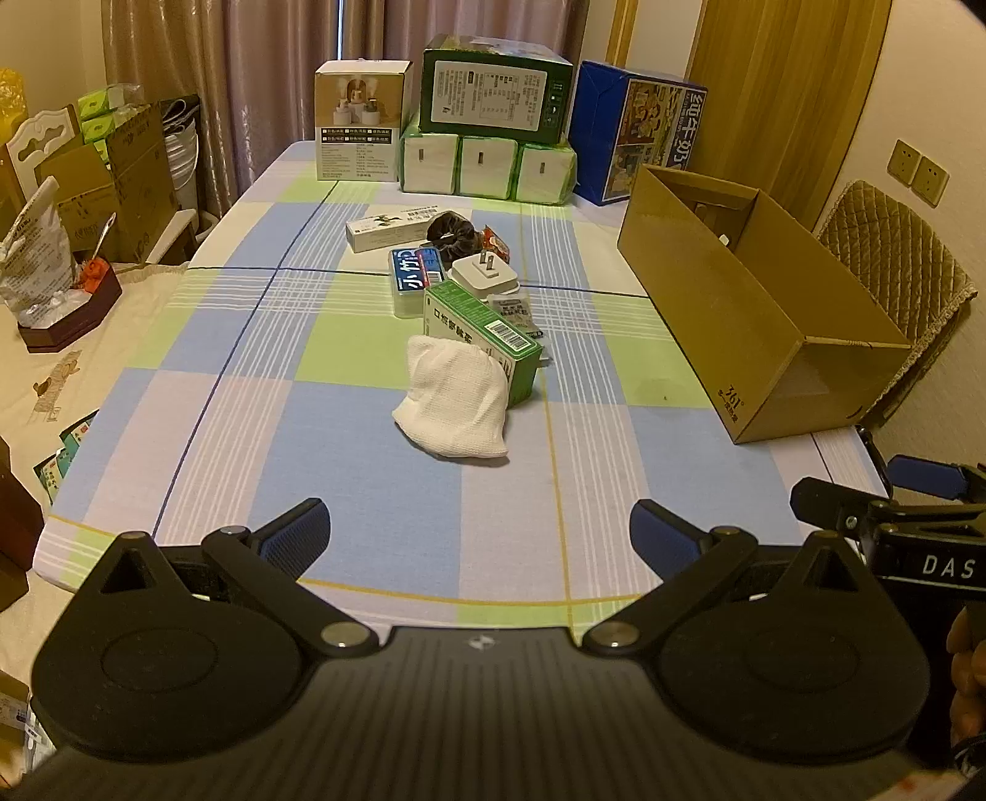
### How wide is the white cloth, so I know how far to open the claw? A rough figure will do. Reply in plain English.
My estimate is 0.07 m.

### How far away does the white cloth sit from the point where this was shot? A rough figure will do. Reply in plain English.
Around 0.33 m.

